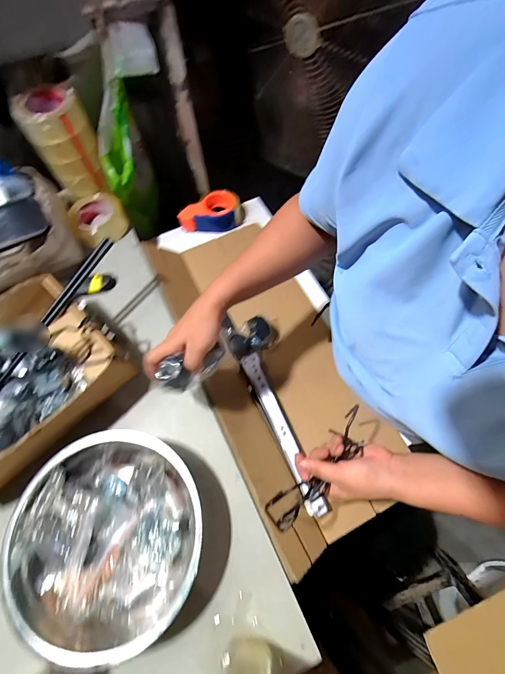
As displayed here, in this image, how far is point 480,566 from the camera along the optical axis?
1.012 m

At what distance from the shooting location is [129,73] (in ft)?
1.960

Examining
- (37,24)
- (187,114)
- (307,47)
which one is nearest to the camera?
(37,24)

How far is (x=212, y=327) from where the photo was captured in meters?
0.410

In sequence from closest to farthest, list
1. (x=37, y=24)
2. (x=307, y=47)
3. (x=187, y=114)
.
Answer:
(x=37, y=24), (x=307, y=47), (x=187, y=114)

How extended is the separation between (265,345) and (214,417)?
198 mm

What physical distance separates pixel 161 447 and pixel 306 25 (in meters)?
0.813

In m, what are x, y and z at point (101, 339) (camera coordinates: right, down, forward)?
(-0.236, 0.005, 0.489)

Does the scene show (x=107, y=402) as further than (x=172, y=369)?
Yes

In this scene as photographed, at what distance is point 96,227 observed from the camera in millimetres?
675

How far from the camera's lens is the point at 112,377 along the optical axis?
0.501m

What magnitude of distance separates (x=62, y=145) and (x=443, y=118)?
68.9cm

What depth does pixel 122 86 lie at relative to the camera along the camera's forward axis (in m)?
0.613

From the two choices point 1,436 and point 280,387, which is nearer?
point 1,436

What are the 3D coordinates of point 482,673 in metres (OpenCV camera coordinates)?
(0.385, 0.564, 0.523)

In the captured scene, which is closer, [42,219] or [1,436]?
[1,436]

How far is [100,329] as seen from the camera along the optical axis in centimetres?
49.6

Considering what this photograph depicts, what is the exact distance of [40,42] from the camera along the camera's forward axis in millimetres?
551

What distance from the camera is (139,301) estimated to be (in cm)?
62.4

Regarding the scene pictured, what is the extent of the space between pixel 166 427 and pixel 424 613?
3.349ft

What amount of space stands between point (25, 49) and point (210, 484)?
2.715 feet

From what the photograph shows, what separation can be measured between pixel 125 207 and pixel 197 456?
1.969 feet

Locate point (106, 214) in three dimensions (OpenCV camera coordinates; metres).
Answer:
(-0.339, -0.284, 0.728)
